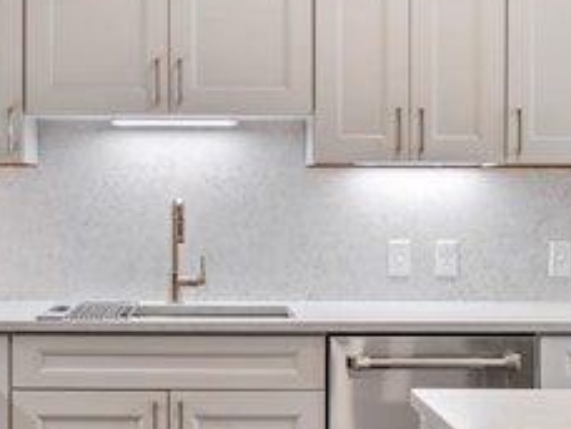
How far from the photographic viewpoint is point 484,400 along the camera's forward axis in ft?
5.87

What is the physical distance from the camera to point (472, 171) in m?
3.55

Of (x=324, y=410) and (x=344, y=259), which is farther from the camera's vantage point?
(x=344, y=259)

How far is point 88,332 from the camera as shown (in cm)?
292

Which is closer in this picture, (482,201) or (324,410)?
(324,410)

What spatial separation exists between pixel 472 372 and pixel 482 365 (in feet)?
0.13

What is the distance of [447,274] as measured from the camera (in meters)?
3.55

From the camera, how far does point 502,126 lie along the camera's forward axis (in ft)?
10.6

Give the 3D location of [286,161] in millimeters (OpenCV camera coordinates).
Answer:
(1, -178, 3512)

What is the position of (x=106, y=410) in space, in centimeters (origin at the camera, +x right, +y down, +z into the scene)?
(-51, 56, 292)

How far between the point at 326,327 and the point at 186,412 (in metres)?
0.47

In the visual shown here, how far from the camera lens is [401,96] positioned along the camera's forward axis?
322cm

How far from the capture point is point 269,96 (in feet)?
10.5

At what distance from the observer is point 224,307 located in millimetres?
3364

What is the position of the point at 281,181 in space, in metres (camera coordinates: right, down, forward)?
(-0.02, -0.11, 3.51)

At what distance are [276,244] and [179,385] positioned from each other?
0.74 meters

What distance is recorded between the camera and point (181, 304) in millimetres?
3380

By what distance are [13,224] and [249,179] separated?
0.81 metres

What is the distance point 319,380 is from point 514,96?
1062mm

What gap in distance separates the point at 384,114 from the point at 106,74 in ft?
2.84
